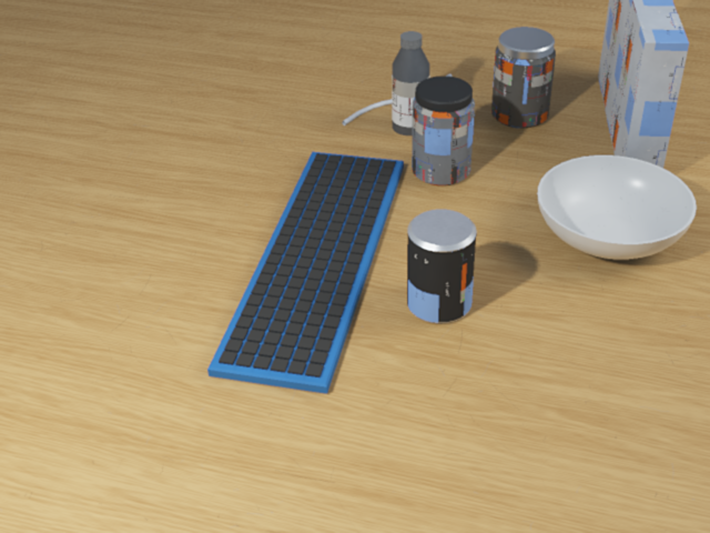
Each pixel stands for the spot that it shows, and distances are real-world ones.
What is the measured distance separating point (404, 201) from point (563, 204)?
0.669ft

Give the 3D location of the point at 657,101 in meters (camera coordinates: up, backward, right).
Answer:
(0.206, -1.212, 0.378)

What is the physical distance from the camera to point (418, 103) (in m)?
1.241

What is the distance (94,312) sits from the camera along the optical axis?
1118 mm

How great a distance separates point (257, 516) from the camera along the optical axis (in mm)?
891

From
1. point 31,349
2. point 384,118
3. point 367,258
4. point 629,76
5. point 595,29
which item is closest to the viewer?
point 31,349

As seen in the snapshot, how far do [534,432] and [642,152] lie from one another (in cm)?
47.5

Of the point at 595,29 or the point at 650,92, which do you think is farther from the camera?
the point at 595,29

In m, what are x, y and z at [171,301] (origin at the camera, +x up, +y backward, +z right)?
(-0.041, -1.130, -0.214)

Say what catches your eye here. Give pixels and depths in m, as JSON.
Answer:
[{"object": "can", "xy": [440, 265], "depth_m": 1.031}, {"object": "keyboard", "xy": [310, 275], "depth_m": 1.133}, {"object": "bottle", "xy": [406, 80], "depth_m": 1.346}, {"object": "jar", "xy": [523, 77], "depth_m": 1.351}]

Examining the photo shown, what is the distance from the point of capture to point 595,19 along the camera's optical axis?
5.524ft

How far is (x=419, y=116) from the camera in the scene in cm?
124.3

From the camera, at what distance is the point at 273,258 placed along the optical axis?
1160mm

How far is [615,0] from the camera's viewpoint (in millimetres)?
1391

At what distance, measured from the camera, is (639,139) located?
124.8cm

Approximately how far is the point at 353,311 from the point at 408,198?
244 mm

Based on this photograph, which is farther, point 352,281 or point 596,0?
point 596,0

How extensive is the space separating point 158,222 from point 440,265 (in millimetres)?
414
